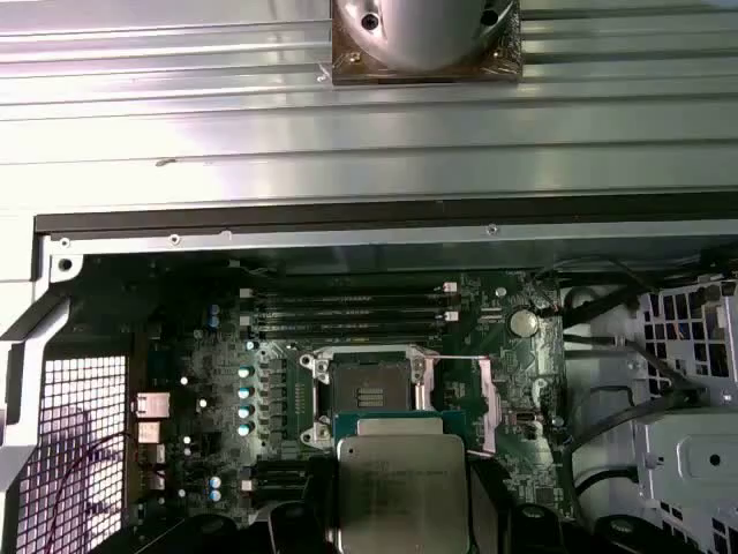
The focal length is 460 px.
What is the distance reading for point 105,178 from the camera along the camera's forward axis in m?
0.384

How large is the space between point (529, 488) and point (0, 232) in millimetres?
348

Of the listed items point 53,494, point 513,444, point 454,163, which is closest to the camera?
point 53,494

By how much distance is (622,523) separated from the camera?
0.100 m

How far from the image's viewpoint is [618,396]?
0.342 meters

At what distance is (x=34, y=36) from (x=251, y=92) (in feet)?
0.655

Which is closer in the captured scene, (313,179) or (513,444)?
(513,444)

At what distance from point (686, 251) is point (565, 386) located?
12.1cm

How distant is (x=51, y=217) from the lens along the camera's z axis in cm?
20.1

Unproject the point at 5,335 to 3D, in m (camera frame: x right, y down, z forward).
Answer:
(-0.162, 0.023, 0.201)

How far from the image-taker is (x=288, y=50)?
39.8cm

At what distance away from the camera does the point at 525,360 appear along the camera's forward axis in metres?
0.334

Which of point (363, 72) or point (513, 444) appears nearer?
point (513, 444)

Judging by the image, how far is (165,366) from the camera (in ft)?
1.105

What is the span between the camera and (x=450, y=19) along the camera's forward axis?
0.329 meters

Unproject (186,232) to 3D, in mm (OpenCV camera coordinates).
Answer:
(-80, -22, 199)

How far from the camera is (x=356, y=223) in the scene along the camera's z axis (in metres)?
0.196

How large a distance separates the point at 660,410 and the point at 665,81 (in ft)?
0.936

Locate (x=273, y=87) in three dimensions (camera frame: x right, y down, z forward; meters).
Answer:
(-0.083, -0.170, 0.394)

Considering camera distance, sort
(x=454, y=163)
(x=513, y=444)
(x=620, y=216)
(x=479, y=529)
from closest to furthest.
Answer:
(x=479, y=529), (x=620, y=216), (x=513, y=444), (x=454, y=163)

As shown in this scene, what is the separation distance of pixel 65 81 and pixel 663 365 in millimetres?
529

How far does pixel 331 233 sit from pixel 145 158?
273mm

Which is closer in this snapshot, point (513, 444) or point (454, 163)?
point (513, 444)
